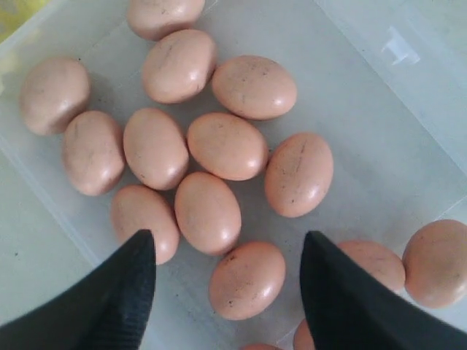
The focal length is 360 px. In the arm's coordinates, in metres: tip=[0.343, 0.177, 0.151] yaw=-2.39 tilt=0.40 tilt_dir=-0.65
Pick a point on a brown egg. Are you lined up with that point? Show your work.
Brown egg: pixel (55, 89)
Where the gripper would land: (241, 213)
Gap right in the picture ≈ -0.133 m
Gap up in the picture ≈ 0.085 m
Picture right, in the arm's axes = (cos(yaw), sin(yaw)) = (cos(-2.39), sin(-2.39)) = (-0.731, -0.683)
Picture up, in the arm's axes = (-sin(yaw), cos(yaw)) = (0.683, -0.731)
Move = gap right × picture right + gap up × picture up = -0.133 × (-0.731, -0.683) + 0.085 × (0.683, -0.731) = (0.155, 0.029) m
New position = tip + move = (0.343, 0.177) + (0.155, 0.029) = (0.498, 0.206) m
Length of the move = √(0.155² + 0.029²) = 0.158 m
Lined up (within 0.02 m)? 0.158 ≥ 0.02, so no
